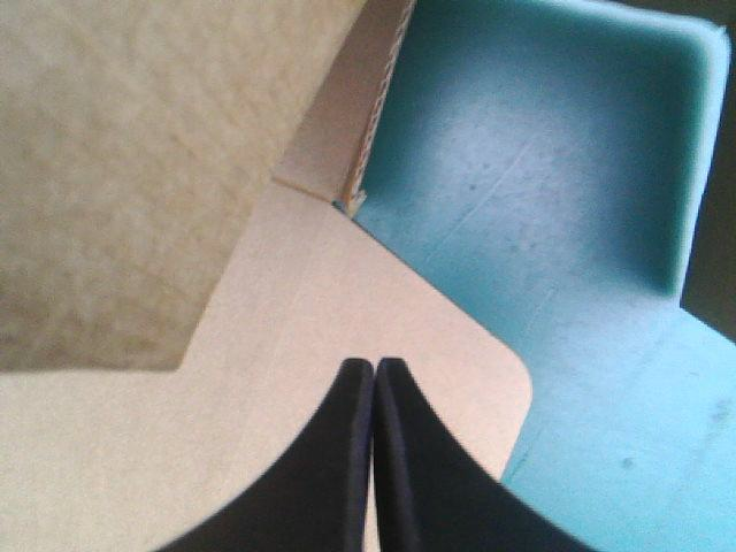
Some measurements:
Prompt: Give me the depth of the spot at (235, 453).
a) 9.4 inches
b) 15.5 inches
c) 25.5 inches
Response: a

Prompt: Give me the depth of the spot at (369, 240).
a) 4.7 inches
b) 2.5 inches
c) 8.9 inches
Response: c

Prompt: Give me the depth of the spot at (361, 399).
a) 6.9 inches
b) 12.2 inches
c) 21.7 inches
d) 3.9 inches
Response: d

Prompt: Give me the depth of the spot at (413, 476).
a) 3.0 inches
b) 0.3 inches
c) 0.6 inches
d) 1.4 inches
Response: a

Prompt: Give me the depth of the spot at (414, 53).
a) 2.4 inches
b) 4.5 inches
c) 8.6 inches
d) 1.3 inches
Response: c

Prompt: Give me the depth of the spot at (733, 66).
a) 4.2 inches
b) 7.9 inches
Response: b

